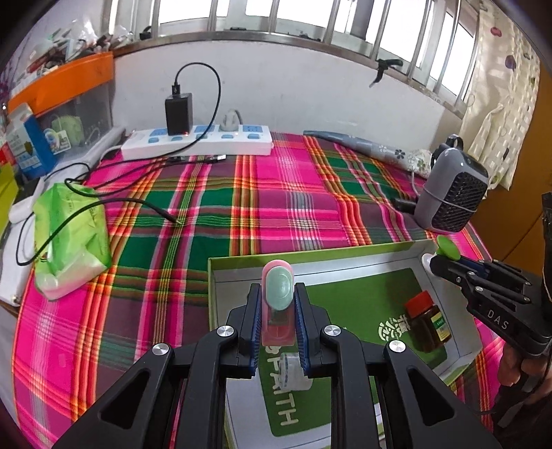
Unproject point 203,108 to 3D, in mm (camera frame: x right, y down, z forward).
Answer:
(-175, -308, 430)

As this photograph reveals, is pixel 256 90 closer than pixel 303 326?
No

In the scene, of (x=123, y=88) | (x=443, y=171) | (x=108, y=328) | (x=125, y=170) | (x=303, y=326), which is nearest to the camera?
(x=303, y=326)

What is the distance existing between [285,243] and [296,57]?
453mm

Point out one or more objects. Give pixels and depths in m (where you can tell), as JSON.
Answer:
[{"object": "green tissue pack", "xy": [71, 238]}, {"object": "white power strip", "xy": [199, 146], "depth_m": 0.290}, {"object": "plaid tablecloth", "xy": [276, 204], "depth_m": 0.242}, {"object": "red lid", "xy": [419, 304], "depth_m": 0.153}]

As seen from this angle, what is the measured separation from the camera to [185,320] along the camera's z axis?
14.4 cm

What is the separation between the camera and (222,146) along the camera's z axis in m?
0.298

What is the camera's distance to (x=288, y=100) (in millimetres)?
451

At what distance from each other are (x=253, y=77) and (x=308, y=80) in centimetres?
13.5

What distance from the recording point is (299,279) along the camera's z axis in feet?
0.594

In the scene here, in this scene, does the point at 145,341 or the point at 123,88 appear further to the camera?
the point at 123,88

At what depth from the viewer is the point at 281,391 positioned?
0.119 meters

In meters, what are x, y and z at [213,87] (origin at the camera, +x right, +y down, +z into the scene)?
(-0.146, -0.346, 0.398)

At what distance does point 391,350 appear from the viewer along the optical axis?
61 millimetres

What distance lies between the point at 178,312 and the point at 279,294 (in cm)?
9.4

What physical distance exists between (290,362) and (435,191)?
26.4cm

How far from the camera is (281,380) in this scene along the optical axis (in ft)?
0.378

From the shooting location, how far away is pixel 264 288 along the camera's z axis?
11.1cm
